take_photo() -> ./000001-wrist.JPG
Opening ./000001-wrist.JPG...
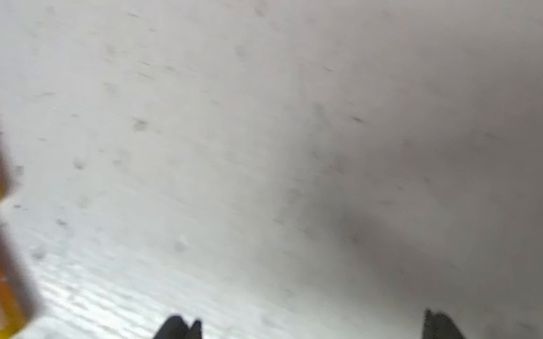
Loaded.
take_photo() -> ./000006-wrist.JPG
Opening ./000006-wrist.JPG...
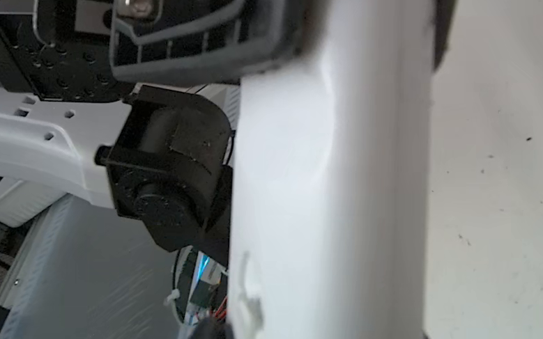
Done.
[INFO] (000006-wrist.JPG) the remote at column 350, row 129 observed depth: 6.0 centimeters
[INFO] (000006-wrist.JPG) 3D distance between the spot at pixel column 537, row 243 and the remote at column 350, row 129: 24.5 centimeters
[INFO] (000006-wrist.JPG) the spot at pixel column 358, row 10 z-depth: 5.6 centimeters
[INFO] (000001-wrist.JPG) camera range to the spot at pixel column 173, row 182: 14.8 centimeters
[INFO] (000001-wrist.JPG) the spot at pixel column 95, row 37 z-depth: 14.7 centimeters
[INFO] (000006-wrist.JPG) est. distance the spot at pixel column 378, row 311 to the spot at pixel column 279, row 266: 1.7 centimeters
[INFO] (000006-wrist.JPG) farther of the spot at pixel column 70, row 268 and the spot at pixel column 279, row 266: the spot at pixel column 70, row 268
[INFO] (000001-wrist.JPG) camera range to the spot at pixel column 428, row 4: 12.9 centimeters
